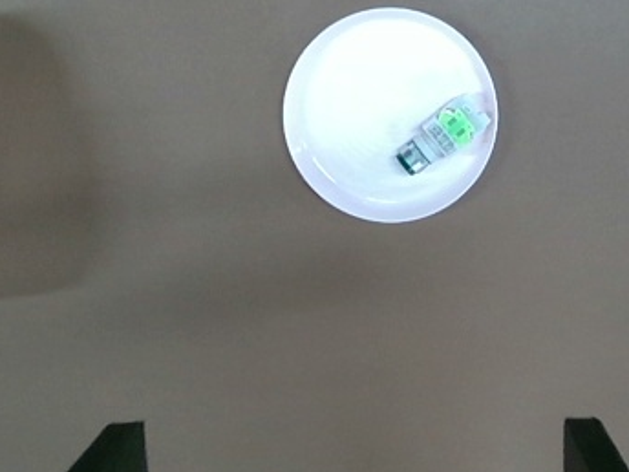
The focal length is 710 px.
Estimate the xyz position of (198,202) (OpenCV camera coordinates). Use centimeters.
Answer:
(-10.3, -3.2, 66.1)

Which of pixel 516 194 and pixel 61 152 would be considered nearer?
pixel 516 194

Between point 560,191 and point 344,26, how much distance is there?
237 mm

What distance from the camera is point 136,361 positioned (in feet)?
2.33

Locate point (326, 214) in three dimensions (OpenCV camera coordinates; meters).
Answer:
(0.012, -0.020, 0.644)

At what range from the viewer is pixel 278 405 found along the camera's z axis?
69.8cm

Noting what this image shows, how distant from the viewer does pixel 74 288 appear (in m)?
0.70

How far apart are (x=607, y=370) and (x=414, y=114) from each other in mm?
297

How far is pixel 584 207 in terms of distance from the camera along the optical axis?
605 mm

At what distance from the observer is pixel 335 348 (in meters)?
0.67

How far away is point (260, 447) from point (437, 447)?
17.1 cm

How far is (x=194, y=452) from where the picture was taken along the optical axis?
0.72m

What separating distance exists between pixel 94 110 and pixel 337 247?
0.25 m

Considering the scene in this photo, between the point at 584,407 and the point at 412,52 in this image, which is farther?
the point at 584,407

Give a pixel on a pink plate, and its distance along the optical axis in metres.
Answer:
[355,119], 0.615 metres

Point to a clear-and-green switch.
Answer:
[448, 130]

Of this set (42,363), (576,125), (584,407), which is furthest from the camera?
(42,363)

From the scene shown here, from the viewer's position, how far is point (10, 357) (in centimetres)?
72.8

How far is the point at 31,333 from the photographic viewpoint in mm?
718
